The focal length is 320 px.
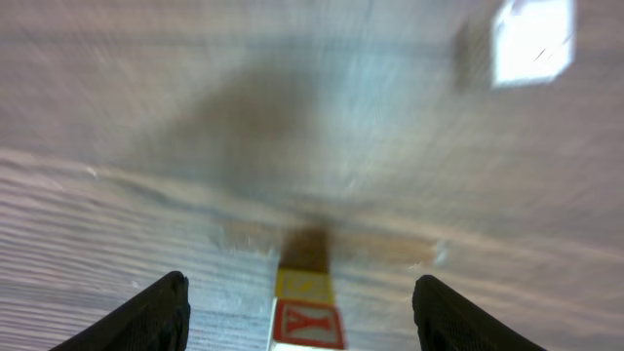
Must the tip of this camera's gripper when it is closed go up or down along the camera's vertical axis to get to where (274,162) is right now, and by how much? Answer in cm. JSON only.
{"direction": "up", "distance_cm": 4.1}

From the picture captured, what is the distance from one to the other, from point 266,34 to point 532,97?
0.472 ft

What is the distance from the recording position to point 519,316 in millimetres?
189

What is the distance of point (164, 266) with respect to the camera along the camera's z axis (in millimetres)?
176

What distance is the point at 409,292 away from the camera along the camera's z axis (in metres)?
0.184

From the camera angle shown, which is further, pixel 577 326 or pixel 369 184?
pixel 577 326

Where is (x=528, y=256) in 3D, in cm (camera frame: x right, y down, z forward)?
(12.8, 4.8, 18.3)

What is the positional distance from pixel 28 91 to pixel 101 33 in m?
0.048

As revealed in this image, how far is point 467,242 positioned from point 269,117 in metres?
0.131

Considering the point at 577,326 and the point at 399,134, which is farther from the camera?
the point at 577,326

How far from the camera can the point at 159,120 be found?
162 millimetres

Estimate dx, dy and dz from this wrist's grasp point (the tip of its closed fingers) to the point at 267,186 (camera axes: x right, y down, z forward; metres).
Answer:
(-0.022, -0.028, 0.075)

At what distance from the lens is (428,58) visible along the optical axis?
162mm

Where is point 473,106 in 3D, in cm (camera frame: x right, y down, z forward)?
(8.7, -3.6, 16.7)

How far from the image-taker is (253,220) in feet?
0.568

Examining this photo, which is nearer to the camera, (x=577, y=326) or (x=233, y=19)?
(x=233, y=19)

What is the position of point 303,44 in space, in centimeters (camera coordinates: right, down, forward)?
(-0.3, -6.5, 15.9)

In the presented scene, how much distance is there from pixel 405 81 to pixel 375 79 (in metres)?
0.015

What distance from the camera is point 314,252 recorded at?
0.582ft

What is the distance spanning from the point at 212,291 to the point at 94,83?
126 millimetres

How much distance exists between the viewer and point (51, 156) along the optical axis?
163 millimetres

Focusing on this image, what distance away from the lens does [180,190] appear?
169mm

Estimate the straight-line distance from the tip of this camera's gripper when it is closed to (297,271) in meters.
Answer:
0.087

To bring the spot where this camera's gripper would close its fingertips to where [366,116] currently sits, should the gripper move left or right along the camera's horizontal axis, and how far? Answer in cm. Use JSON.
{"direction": "right", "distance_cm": 3.0}

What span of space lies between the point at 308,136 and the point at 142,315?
116mm
